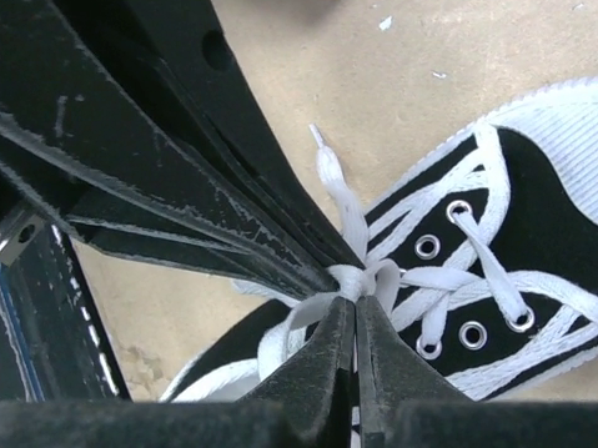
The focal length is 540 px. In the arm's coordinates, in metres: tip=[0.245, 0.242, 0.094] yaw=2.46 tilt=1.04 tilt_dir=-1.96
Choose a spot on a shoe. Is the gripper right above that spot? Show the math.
Shoe: at (566, 219)
Going straight down, the gripper lands at: (446, 299)
Offset right in the picture ≈ 0.052 m
Offset up in the picture ≈ 0.025 m
Picture right, in the arm's axes = (cos(yaw), sin(yaw)) = (cos(2.46), sin(2.46)) = (-0.777, 0.630)
Picture up, in the arm's axes = (-sin(yaw), cos(yaw)) = (-0.630, -0.777)
Move = offset right × picture right + offset up × picture up = 0.052 × (-0.777, 0.630) + 0.025 × (-0.630, -0.777) = (-0.056, 0.013) m
New position = tip + move = (0.245, 0.242) + (-0.056, 0.013) = (0.189, 0.255) m
Length of the move = √((-0.056)² + 0.013²) = 0.057 m
Lined up (within 0.02 m)? 0.057 ≥ 0.02, so no
